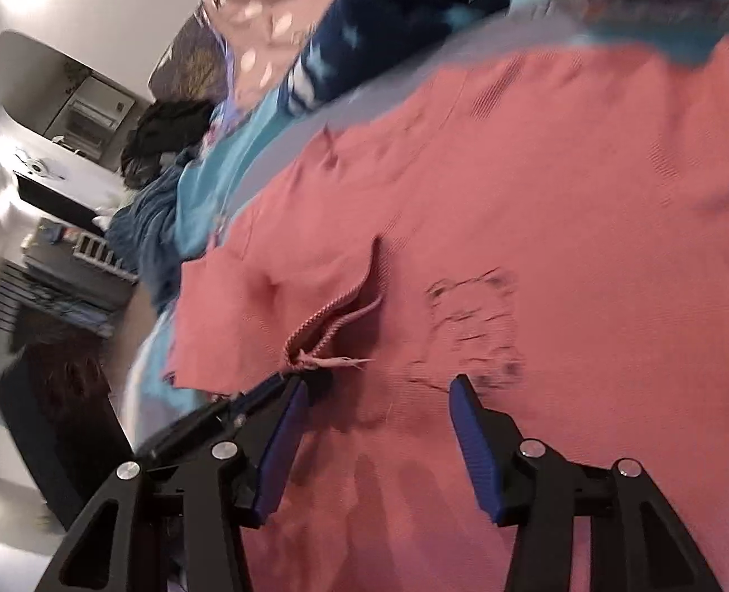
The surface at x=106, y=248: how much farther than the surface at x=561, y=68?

About 3188 mm further away.

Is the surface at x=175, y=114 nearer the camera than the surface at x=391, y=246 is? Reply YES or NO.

NO

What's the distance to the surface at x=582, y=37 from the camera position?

Approximately 140 mm.

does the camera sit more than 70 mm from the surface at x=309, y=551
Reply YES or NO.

YES

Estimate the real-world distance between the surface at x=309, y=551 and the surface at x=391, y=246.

I'd say 172 mm.

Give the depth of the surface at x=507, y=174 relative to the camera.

149 mm, roughly.

